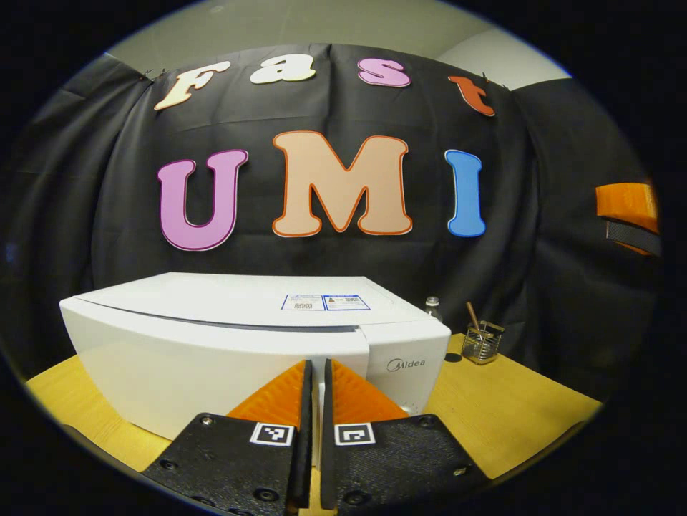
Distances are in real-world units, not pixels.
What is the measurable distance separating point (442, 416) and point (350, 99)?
0.851 metres

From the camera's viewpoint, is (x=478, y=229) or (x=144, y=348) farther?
(x=478, y=229)

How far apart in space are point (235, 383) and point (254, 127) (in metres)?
0.623

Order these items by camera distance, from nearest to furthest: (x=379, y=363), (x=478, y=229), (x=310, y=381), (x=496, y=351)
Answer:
1. (x=310, y=381)
2. (x=379, y=363)
3. (x=496, y=351)
4. (x=478, y=229)

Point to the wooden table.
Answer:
[507,416]

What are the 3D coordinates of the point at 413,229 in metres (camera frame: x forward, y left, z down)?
(0.549, -0.177, -0.080)

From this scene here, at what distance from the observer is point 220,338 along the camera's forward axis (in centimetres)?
13.2

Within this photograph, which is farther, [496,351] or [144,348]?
[496,351]

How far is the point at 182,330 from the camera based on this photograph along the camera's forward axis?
13.0 centimetres

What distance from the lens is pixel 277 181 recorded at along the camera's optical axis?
49.0 centimetres

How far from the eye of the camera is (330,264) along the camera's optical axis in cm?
52.6

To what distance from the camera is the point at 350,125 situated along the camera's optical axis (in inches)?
19.83

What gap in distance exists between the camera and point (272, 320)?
0.170 metres

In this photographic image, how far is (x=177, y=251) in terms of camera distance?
48.8 centimetres

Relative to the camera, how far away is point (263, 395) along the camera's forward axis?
89 millimetres

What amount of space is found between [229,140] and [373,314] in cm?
58.7

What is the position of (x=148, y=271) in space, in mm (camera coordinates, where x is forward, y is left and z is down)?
(482, 557, 41)

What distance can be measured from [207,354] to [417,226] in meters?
0.536
